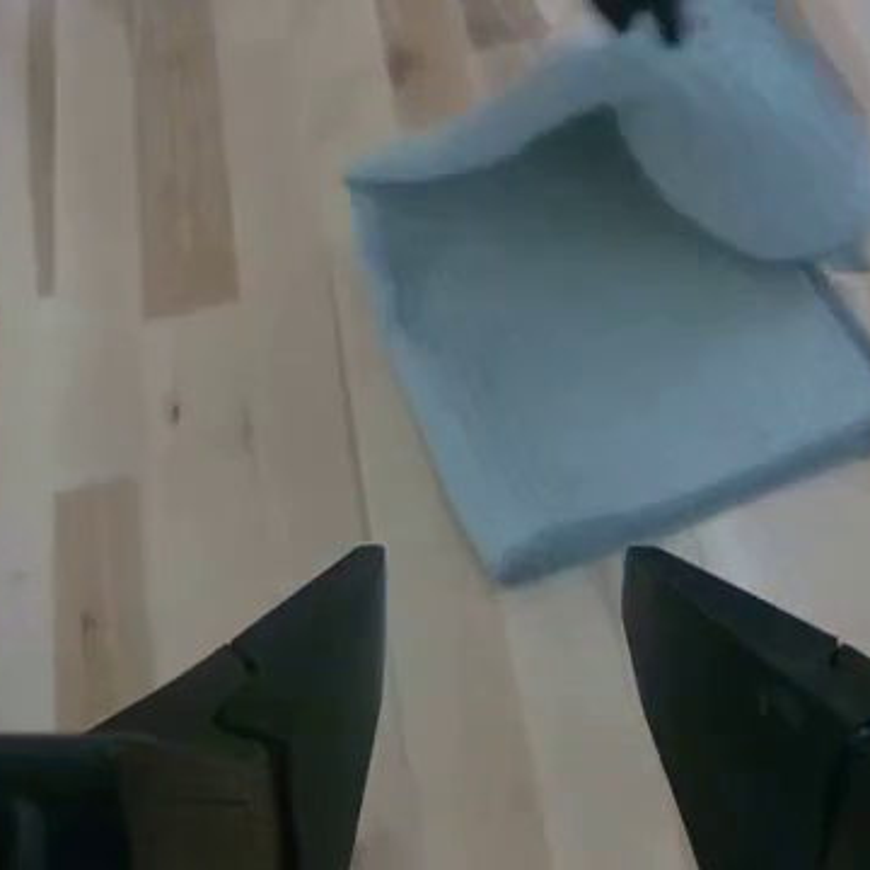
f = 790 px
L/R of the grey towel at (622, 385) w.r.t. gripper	right
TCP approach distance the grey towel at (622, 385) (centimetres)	21.1
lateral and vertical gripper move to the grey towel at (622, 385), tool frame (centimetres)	right: 6.7 and down: 3.6
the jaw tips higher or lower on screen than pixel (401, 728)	higher
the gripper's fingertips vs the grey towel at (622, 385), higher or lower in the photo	lower
